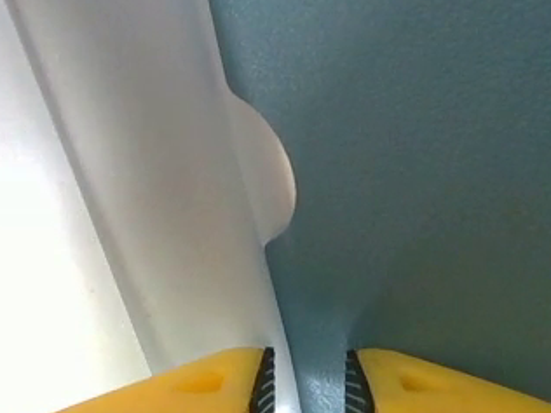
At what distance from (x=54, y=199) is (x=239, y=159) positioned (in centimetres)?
3.5

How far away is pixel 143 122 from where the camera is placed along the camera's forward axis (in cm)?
9.0

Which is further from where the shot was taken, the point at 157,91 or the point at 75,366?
the point at 75,366

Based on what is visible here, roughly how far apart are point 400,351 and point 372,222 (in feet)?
0.066

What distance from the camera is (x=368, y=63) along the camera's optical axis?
7.3cm

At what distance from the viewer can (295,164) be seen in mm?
86

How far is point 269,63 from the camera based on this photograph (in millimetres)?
79

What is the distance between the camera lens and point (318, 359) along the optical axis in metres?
0.104

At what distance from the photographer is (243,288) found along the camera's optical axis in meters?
0.101

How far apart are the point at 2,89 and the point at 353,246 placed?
0.054 metres

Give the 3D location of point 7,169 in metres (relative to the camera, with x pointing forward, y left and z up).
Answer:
(0.109, 0.042, 0.006)

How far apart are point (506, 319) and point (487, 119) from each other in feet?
0.086

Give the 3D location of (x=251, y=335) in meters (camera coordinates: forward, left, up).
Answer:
(0.106, 0.003, -0.019)

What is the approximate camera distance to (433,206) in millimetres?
79

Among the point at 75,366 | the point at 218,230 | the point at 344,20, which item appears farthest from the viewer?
the point at 75,366

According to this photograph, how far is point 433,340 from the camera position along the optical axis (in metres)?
0.090

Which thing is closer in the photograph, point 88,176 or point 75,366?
point 88,176

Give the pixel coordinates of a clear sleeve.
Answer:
(63, 56)
